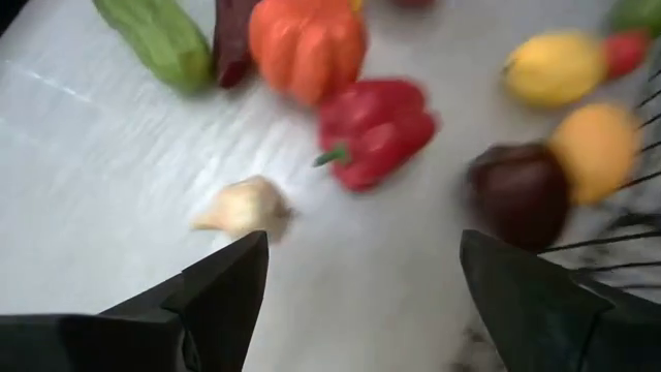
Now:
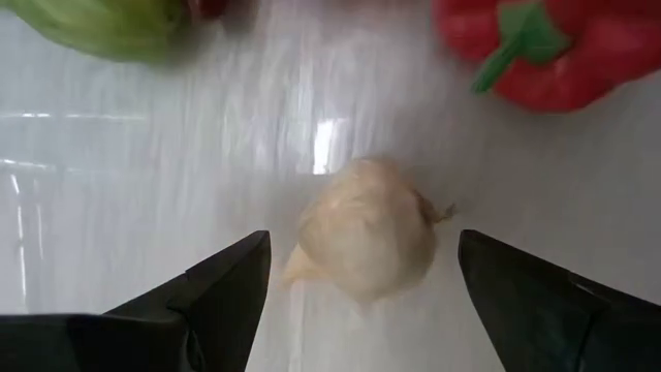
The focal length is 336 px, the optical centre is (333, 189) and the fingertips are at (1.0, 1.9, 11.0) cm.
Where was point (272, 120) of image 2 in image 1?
[227, 146]
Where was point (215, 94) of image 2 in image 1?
[205, 120]
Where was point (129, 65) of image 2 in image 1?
[168, 87]
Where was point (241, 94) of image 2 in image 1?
[219, 126]
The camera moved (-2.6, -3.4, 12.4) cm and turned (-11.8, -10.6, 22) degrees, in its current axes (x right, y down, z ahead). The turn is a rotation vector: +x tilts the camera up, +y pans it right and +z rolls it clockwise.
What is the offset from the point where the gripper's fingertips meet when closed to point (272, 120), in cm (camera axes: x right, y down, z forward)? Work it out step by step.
Match in image 1: (227, 146)
Lens distortion: small, but the shift is too small to rely on once the turn is undone
Depth by eye ≈ 14.2 cm
Right of the camera = (x - centre x) × depth / focal length = (272 - 333) × 14.2 / 336 = -2.6 cm
Down from the camera = (y - centre y) × depth / focal length = (120 - 189) × 14.2 / 336 = -2.9 cm
From the fingertips = (right, down, depth) - fingertips = (-2.6, -2.9, 14.2) - (1.0, 1.9, 11.0) = (-3.6, -4.8, 3.2) cm
Between the fingers? no
